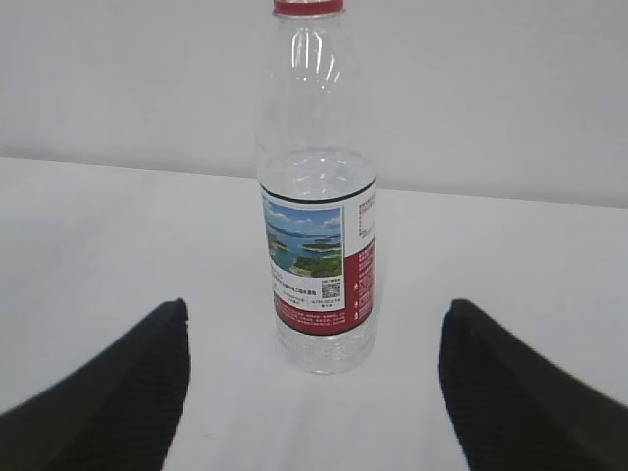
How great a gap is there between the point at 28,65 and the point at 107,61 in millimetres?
103

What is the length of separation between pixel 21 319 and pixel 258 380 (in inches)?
7.66

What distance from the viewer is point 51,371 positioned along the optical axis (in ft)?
1.039

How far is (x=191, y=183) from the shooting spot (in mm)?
538

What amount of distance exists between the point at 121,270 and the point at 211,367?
0.146 meters

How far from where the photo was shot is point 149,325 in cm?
10.0

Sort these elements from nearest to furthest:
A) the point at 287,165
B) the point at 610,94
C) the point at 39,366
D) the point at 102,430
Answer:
1. the point at 102,430
2. the point at 287,165
3. the point at 39,366
4. the point at 610,94

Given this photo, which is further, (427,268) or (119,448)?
(427,268)

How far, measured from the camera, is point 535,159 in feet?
1.540

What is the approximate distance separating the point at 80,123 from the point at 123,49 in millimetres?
120

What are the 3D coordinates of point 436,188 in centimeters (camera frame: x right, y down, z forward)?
(12.7, -3.1, 51.1)

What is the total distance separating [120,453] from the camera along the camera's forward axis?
0.078 metres

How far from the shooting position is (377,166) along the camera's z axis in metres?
0.512

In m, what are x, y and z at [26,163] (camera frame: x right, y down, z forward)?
(-0.362, -0.068, 0.605)

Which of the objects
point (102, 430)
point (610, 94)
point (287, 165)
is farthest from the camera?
point (610, 94)

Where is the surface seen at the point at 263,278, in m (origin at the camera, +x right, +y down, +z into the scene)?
(-0.043, 0.049, 0.389)

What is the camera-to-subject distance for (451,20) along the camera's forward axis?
42.1 centimetres

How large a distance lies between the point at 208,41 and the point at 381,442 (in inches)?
15.69

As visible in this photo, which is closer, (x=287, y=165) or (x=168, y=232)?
(x=287, y=165)

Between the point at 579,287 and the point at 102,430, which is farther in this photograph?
the point at 579,287

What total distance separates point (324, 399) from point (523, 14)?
0.346 metres

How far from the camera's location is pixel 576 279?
14.54 inches

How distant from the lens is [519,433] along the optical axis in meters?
0.078
